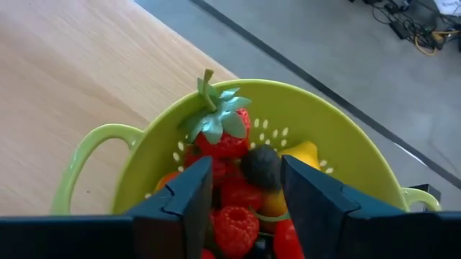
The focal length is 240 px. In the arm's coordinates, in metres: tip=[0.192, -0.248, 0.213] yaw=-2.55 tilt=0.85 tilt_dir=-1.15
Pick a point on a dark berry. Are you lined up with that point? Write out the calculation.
Dark berry: at (261, 165)
Where the gripper would land if lowered vertically: (233, 186)
Offset right in the image ≈ 0.014 m
Offset up in the image ≈ 0.011 m
Image right, in the arm's axes = (cos(yaw), sin(yaw)) = (cos(-2.55), sin(-2.55)) = (-0.830, -0.558)
Image up, in the arm's axes = (-sin(yaw), cos(yaw)) = (0.558, -0.830)
Move = offset right * image right + offset up * image up = 0.014 * (-0.830, -0.558) + 0.011 * (0.558, -0.830) = (-0.005, -0.017) m
Target = tip + move = (0.192, -0.248) + (-0.005, -0.017) = (0.187, -0.265) m
Distance to move = sqrt((-0.005)^2 + (-0.017)^2) = 0.018 m
Lined up (within 0.02 m)? 0.018 < 0.02, so yes
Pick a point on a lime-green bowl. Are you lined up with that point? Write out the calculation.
Lime-green bowl: at (346, 144)
Where the gripper would land if lowered vertically: (233, 186)
Offset right in the image ≈ 0.070 m
Offset up in the image ≈ 0.027 m
Image right, in the arm's axes = (cos(yaw), sin(yaw)) = (cos(-2.55), sin(-2.55)) = (-0.830, -0.558)
Image up, in the arm's axes = (-sin(yaw), cos(yaw)) = (0.558, -0.830)
Move = offset right * image right + offset up * image up = 0.070 * (-0.830, -0.558) + 0.027 * (0.558, -0.830) = (-0.043, -0.061) m
Target = tip + move = (0.192, -0.248) + (-0.043, -0.061) = (0.149, -0.309) m
Distance to move = sqrt((-0.043)^2 + (-0.061)^2) = 0.075 m
Lined up (within 0.02 m)? 0.075 >= 0.02, so no
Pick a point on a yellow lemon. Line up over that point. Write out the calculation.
Yellow lemon: at (306, 152)
Where the gripper would land if lowered vertically: (233, 186)
Offset right in the image ≈ 0.047 m
Offset up in the image ≈ 0.023 m
Image right, in the arm's axes = (cos(yaw), sin(yaw)) = (cos(-2.55), sin(-2.55)) = (-0.830, -0.558)
Image up, in the arm's axes = (-sin(yaw), cos(yaw)) = (0.558, -0.830)
Move = offset right * image right + offset up * image up = 0.047 * (-0.830, -0.558) + 0.023 * (0.558, -0.830) = (-0.026, -0.045) m
Target = tip + move = (0.192, -0.248) + (-0.026, -0.045) = (0.166, -0.293) m
Distance to move = sqrt((-0.026)^2 + (-0.045)^2) = 0.052 m
Already lined up (within 0.02 m)? 0.052 >= 0.02, so no
